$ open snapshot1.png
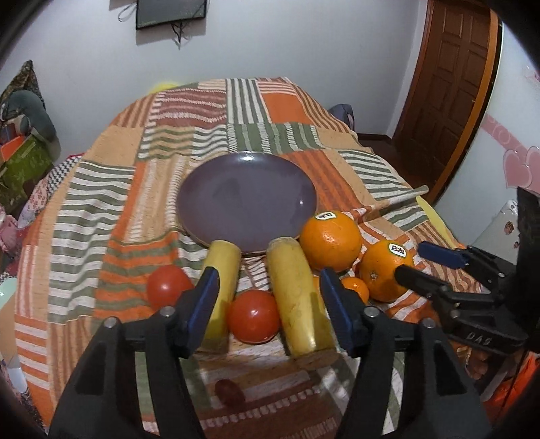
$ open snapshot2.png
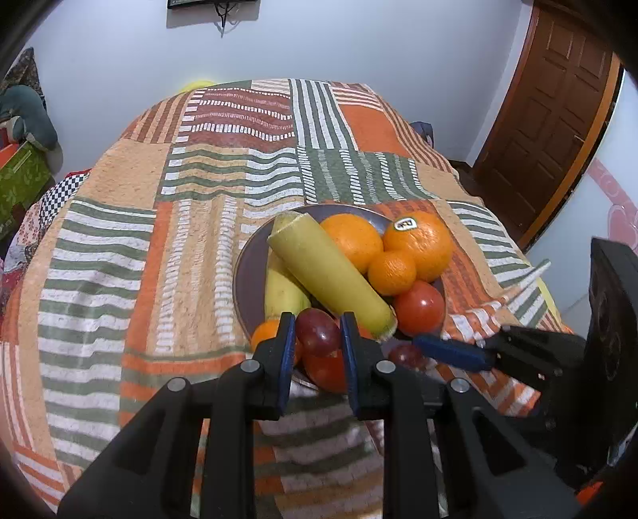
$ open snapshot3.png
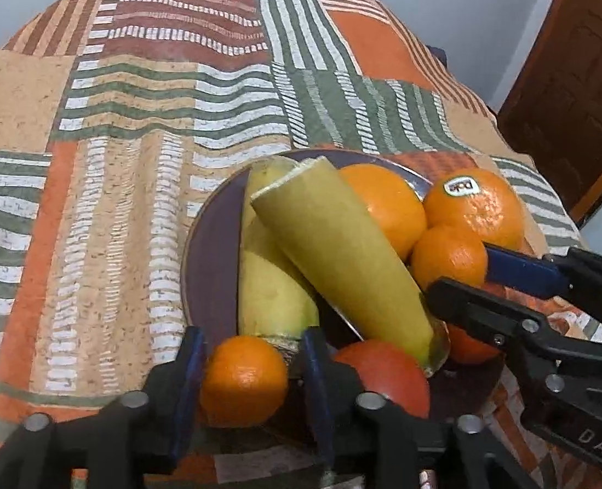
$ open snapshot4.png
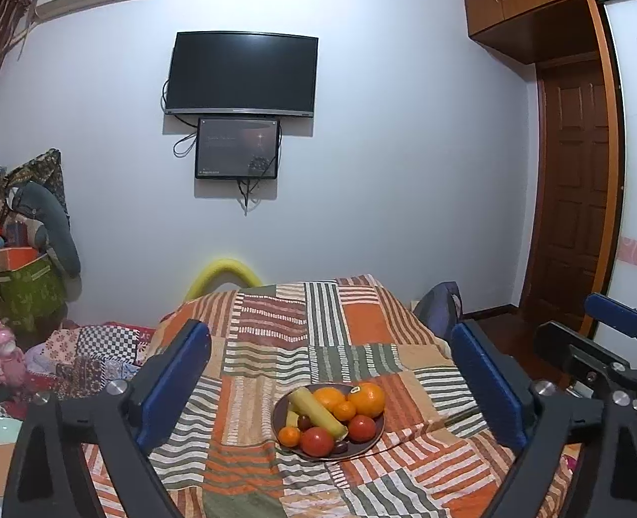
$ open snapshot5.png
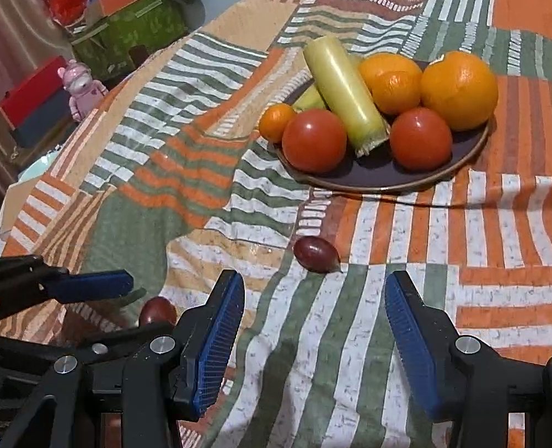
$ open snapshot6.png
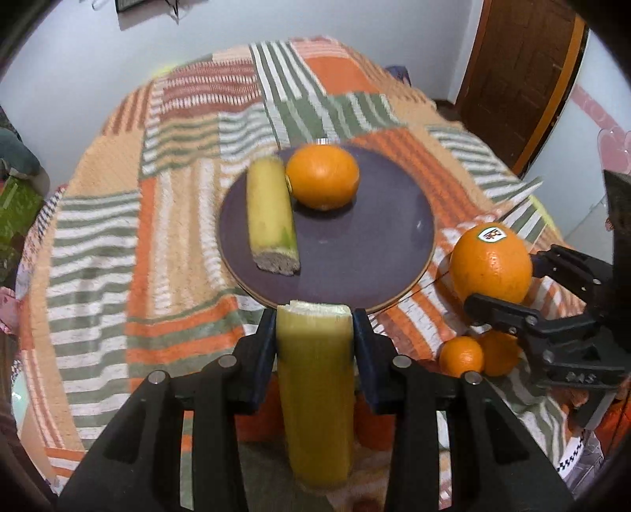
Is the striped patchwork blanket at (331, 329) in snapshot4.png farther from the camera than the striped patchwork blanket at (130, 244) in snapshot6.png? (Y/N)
Y
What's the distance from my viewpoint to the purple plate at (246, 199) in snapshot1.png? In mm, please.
291 mm
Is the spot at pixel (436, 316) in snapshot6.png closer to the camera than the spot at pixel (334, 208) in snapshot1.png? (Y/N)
Y
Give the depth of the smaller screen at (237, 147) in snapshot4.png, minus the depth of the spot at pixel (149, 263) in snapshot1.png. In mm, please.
1112 mm
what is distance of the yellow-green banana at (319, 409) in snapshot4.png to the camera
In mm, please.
457 mm
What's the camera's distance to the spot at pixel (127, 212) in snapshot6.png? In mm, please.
219 mm
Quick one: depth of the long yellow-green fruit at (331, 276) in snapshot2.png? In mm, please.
164 mm
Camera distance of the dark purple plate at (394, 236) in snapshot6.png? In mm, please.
204 mm
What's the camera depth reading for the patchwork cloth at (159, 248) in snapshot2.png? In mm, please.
224 mm
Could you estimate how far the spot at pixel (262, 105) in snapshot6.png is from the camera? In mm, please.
317 mm
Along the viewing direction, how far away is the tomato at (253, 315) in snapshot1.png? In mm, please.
148 mm
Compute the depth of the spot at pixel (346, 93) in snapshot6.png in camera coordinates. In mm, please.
349 mm
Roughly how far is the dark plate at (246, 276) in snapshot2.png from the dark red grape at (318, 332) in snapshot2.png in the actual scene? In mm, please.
109 mm
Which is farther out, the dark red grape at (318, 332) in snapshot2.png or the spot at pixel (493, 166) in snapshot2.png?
the spot at pixel (493, 166) in snapshot2.png
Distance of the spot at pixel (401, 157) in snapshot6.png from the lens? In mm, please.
266 mm
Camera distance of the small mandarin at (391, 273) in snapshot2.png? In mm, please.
174 mm
